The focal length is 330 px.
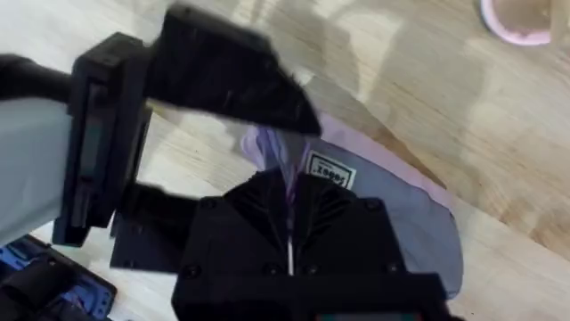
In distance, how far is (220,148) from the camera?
14.58 inches

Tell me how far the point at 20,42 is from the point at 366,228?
17.92 inches

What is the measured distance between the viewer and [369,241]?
0.471 feet

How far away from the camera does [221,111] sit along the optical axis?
0.16 metres

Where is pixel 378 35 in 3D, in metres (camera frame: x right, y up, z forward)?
(0.081, 0.110, 0.296)

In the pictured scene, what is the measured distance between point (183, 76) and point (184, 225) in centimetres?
9.9

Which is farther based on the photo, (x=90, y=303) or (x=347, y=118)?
(x=90, y=303)

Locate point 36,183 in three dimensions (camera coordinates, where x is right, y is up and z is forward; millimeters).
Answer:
(-103, -11, 132)

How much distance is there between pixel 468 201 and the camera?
1.069 feet

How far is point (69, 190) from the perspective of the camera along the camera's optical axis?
150 millimetres

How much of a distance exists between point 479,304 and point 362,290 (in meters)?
0.34

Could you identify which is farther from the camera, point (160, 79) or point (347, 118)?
point (347, 118)

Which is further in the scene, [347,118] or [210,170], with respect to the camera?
[210,170]

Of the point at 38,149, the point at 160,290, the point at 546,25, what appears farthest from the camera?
the point at 160,290

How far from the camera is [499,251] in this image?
0.34 m

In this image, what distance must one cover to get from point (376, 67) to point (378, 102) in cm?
3.4

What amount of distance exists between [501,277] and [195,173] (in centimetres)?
35.6

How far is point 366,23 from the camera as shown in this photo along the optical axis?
0.29m

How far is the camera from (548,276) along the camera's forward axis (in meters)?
0.33

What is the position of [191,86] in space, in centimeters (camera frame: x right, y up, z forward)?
(-4.3, 3.1, 14.6)

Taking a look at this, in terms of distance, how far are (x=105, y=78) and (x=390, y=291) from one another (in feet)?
0.43

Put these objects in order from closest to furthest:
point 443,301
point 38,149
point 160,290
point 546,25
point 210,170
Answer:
point 443,301 → point 38,149 → point 546,25 → point 210,170 → point 160,290

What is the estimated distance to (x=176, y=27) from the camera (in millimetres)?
132
